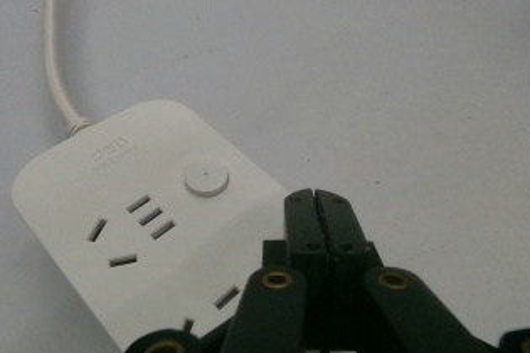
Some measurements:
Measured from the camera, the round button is 12cm away.
